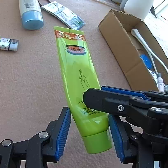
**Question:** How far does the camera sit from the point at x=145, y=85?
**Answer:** 24.3 cm

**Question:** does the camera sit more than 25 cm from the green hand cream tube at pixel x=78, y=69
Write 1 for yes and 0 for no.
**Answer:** 0

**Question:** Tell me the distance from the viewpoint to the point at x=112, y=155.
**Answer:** 19.5 cm

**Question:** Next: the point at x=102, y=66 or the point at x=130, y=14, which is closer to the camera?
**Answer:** the point at x=102, y=66

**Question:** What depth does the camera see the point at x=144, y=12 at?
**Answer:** 41.3 cm

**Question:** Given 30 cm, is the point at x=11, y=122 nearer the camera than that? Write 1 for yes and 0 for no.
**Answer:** 1

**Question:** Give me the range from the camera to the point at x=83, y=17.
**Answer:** 31.8 cm

